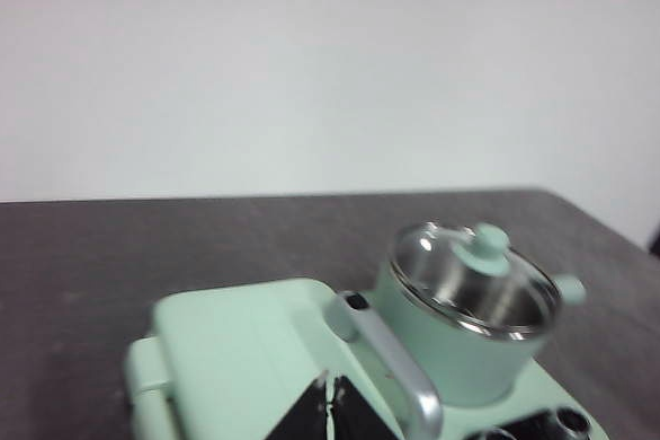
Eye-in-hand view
Q1. From the fingertips, how far forward (along the gripper axis) is the griddle cover at pixel 244,374 (millimetres)?
A1. 220 mm

Q2. What lateral offset do the fingertips have to make up to be aligned with the griddle cover at pixel 244,374 (millimetres)?
A2. 64 mm left

